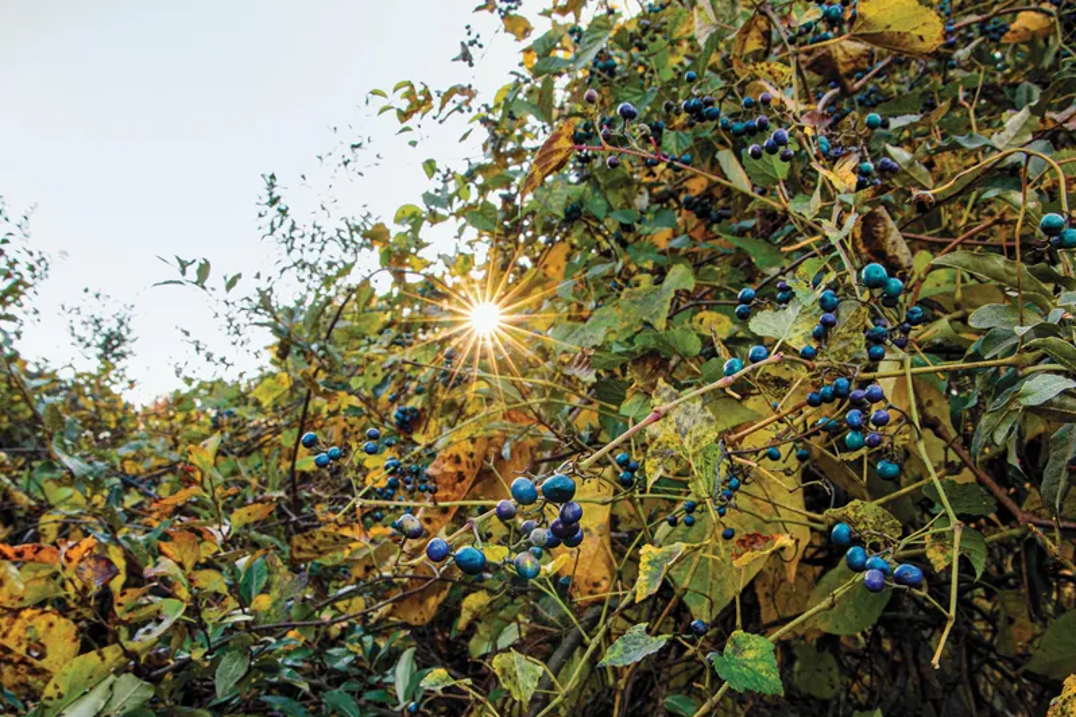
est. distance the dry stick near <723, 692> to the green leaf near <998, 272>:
25.3cm
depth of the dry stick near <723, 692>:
36.8cm
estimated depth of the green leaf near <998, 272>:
38.7cm
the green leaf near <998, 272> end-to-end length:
6.0cm
